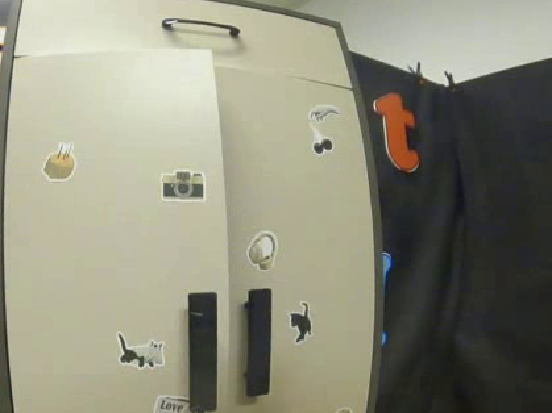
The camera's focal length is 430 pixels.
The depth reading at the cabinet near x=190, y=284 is 420 mm.
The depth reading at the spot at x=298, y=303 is 505 mm.
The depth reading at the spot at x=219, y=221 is 443 mm.
